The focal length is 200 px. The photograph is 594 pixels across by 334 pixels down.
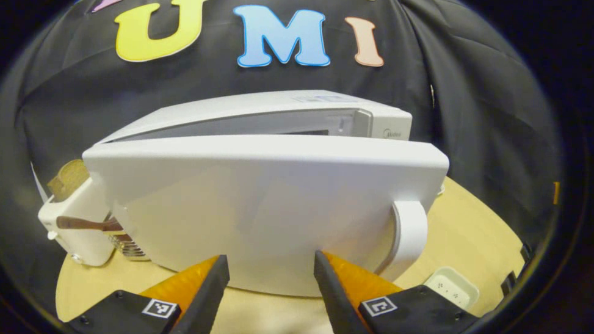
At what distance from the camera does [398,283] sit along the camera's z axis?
0.25 meters

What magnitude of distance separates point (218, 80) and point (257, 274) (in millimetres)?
608

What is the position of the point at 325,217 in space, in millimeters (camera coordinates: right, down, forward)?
(20, 39, 129)

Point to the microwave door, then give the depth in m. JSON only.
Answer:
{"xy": [269, 207], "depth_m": 0.128}

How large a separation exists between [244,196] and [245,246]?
0.07 meters

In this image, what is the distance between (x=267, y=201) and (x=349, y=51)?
81.3cm

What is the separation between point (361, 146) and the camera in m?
0.12

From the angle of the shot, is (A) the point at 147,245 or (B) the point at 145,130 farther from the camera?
(A) the point at 147,245

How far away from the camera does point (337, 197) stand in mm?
120

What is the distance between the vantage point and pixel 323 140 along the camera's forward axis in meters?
0.12

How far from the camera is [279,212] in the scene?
130 mm

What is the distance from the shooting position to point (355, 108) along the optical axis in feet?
0.71

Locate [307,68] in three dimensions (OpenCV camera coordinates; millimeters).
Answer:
(50, -413, 632)

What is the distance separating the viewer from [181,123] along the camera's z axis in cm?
16.5

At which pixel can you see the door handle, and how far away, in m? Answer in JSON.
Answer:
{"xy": [408, 232], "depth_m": 0.108}

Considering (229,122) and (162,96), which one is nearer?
(229,122)

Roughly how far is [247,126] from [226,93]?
0.47 meters

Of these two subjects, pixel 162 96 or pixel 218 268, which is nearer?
pixel 218 268

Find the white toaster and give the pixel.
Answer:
(74,226)

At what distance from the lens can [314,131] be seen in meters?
0.21
